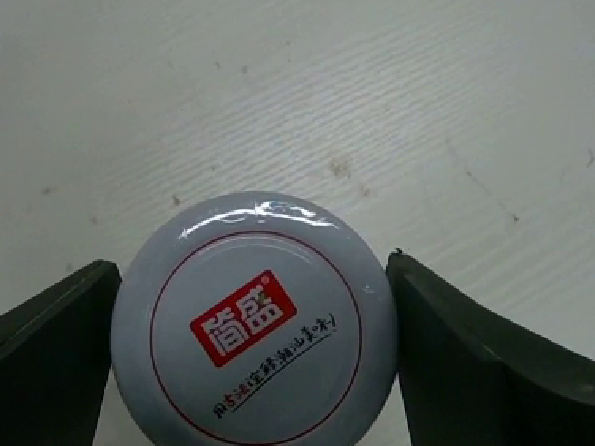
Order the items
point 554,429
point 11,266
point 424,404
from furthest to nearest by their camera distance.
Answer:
point 11,266 > point 424,404 > point 554,429

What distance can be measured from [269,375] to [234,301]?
0.016 m

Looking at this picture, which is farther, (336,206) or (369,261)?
(336,206)

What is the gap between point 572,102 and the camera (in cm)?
23.7

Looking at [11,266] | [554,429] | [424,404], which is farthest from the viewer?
[11,266]

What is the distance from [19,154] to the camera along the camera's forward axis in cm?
22.5

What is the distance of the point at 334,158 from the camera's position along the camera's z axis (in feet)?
0.756

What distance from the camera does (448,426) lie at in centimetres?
10.1

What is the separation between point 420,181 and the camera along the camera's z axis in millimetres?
232

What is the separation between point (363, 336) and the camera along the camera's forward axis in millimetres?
127

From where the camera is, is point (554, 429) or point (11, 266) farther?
point (11, 266)

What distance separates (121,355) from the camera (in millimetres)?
126

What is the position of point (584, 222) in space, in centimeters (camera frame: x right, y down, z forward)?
(10.6, 0.0, 23.4)

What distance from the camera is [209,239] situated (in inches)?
5.02

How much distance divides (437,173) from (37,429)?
6.73 inches

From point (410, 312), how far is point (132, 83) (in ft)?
0.495

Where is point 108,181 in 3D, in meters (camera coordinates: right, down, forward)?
(-0.070, -0.015, 0.226)

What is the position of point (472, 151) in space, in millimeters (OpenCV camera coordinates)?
(65, -27, 234)

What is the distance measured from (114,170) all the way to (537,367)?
17.8 centimetres

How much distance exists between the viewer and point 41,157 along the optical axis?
225 mm

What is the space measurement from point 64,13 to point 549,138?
190 millimetres

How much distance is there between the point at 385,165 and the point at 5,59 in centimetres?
14.8

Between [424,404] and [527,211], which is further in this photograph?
[527,211]
